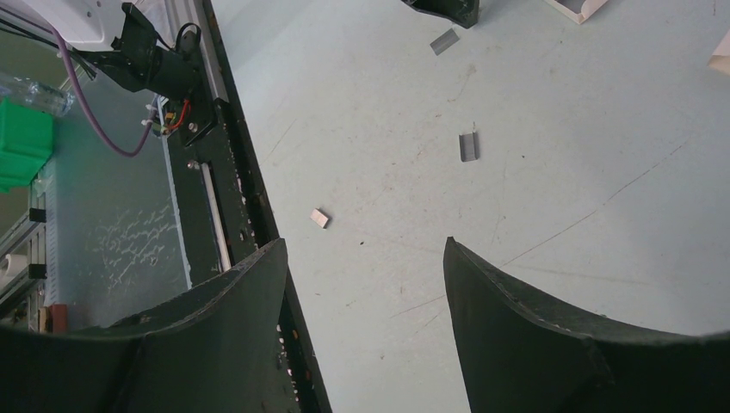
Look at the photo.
Operator: Is point (364, 59) nearer to the point the photo was taken from than point (15, 258)? Yes or no?
Robot: yes
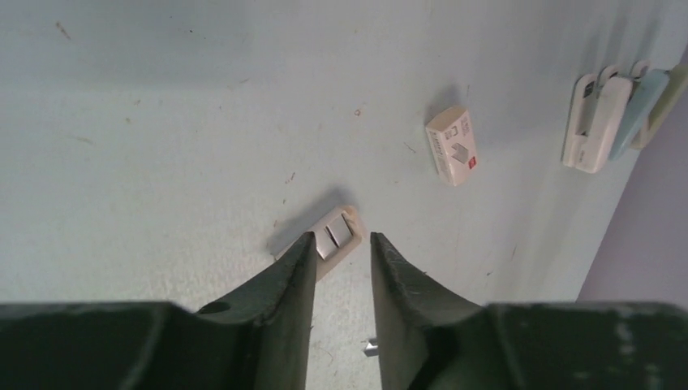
Operator: Is point (666, 228) nearer to the point the photo was taken from than point (480, 39)? Yes or no?
Robot: no
